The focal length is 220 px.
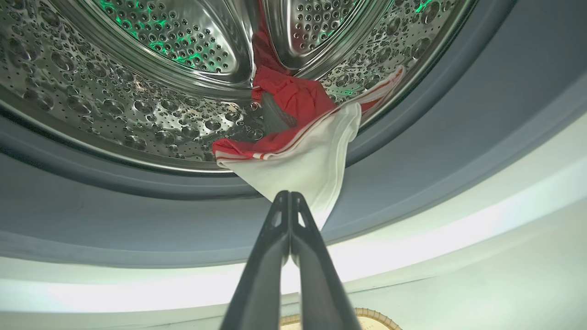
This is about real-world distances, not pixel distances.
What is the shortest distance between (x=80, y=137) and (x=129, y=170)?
4.5cm

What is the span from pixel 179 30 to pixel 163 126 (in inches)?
6.77

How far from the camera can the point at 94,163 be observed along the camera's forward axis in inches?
6.91

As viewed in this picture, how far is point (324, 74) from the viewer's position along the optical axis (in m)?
0.411

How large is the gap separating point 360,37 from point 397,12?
0.225 ft

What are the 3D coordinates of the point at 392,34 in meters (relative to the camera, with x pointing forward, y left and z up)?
(0.322, -0.145, 0.208)

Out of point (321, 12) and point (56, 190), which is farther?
point (321, 12)

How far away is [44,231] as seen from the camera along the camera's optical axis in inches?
4.95

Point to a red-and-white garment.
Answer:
(302,156)

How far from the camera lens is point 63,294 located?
176 millimetres

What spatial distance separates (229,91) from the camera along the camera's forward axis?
44.5 centimetres

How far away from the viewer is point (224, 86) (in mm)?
443

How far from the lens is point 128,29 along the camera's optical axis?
0.363 meters

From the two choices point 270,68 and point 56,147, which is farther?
point 270,68

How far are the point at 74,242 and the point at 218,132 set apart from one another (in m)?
0.278

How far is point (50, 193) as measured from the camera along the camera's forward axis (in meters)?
0.140

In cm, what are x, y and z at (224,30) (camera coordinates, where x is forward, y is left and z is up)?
(37.6, 11.8, 25.0)

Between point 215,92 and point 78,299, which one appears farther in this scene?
point 215,92
